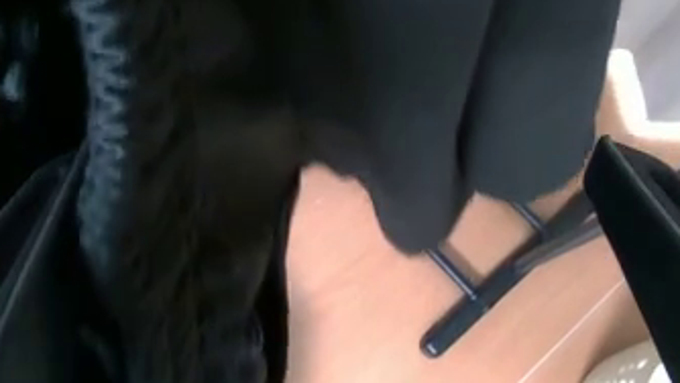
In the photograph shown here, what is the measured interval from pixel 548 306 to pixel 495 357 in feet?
0.41

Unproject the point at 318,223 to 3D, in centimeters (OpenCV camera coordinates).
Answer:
(-3.8, 5.6, 115.5)

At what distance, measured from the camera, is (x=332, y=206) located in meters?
1.16

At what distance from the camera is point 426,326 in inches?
43.98

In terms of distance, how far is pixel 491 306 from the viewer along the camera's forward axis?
1.10 m

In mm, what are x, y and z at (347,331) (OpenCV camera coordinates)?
(11, 234, 1112)

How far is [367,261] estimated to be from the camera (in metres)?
1.14

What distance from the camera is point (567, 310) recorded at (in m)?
1.13

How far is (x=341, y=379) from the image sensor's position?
43.07 inches

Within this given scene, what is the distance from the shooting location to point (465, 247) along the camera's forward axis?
3.752ft

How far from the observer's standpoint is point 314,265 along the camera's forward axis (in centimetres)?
113.6

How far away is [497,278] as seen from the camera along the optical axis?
111.1cm

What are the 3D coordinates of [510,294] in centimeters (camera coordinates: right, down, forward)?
(28.5, 17.4, 113.4)

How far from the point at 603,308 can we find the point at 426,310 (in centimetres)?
29.9
